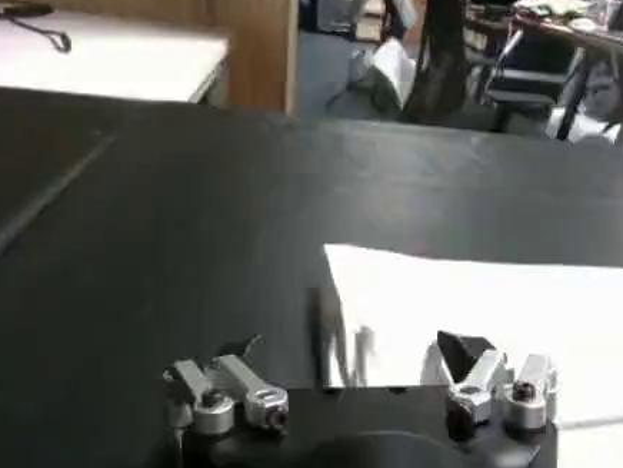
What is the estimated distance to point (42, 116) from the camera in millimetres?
490

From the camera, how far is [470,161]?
0.49 meters

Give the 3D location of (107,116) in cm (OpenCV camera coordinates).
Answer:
(-21.5, -12.4, 50.6)

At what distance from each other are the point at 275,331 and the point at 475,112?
58.90 inches

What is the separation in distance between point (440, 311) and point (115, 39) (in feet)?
2.87

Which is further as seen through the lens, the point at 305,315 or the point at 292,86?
the point at 292,86

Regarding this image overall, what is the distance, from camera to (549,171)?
0.49 m

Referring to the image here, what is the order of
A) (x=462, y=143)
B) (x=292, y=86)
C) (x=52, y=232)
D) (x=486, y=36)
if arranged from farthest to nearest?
(x=486, y=36)
(x=292, y=86)
(x=462, y=143)
(x=52, y=232)

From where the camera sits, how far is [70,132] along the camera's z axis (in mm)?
464

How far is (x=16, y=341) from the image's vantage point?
0.24 metres

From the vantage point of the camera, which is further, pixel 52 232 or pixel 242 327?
pixel 52 232

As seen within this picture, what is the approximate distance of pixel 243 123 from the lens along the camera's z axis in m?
0.52

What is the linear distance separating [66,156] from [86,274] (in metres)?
0.18

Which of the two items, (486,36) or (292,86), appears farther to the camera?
(486,36)

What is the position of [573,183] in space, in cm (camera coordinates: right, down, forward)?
(26.4, -5.0, 46.1)

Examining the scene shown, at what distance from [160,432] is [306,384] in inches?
2.67

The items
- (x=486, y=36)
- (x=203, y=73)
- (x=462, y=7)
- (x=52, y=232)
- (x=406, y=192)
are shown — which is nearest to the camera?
(x=52, y=232)

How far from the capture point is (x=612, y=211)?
418 mm

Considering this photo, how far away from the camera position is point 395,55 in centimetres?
337.1

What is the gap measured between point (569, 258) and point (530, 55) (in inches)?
154.88

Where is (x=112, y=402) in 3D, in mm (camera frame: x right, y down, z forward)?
(-88, 74, 211)

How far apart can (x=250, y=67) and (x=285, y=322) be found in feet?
3.05

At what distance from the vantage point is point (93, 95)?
55.8 cm
